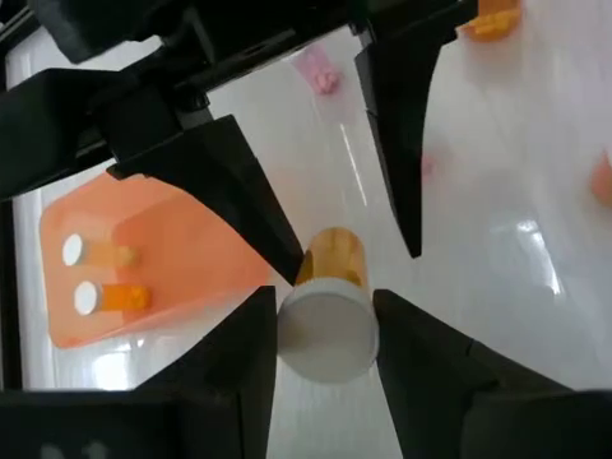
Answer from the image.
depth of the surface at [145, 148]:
0.12 m
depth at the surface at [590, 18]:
0.26 m
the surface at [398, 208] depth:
0.14 m
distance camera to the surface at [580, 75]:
0.26 m
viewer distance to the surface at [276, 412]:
0.31 m
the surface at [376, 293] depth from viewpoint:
0.10 m
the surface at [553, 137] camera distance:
0.26 m
